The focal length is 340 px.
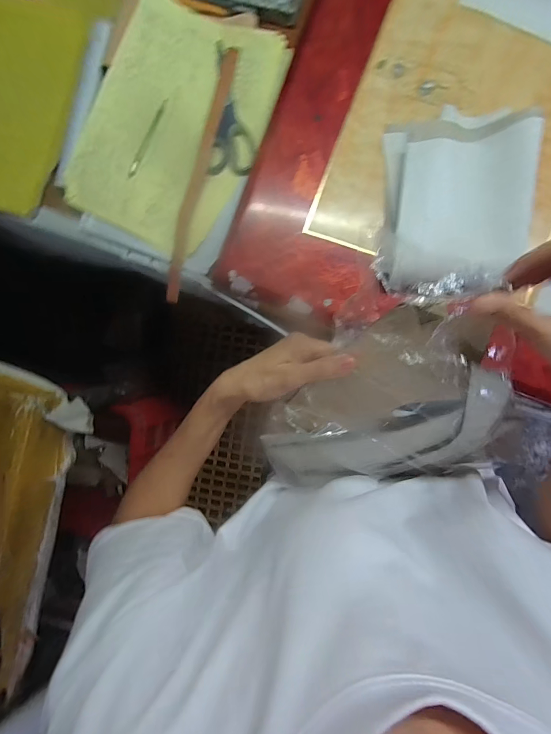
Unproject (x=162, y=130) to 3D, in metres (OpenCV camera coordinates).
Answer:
(-0.170, -0.356, 0.513)

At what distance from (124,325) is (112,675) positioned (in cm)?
108.5

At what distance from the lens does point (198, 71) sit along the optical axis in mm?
510

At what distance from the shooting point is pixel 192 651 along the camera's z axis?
0.621ft

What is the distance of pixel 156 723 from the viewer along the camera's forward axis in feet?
0.520

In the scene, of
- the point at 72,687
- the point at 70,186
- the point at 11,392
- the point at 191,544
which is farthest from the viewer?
the point at 11,392

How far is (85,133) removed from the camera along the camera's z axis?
0.506 m

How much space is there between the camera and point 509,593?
19.3 cm

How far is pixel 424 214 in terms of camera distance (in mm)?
422

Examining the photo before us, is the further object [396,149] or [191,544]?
[396,149]

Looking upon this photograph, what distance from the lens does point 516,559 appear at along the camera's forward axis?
0.212 m

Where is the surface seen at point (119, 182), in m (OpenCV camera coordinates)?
(-0.232, -0.275, 0.507)

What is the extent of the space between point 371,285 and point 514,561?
12.59 inches

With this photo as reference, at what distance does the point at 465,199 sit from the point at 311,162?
0.656 feet

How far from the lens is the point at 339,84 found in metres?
0.454

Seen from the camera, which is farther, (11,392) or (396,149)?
(11,392)

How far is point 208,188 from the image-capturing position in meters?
0.497

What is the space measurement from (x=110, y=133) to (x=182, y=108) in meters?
0.113

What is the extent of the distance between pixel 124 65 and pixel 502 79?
52.3 cm

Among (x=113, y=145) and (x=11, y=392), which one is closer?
(x=113, y=145)

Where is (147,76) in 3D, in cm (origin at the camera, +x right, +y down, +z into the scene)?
(-19.0, -43.2, 50.7)

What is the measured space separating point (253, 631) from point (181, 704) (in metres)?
0.045

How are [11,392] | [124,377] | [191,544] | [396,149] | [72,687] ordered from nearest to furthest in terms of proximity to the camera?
[72,687] → [191,544] → [396,149] → [11,392] → [124,377]
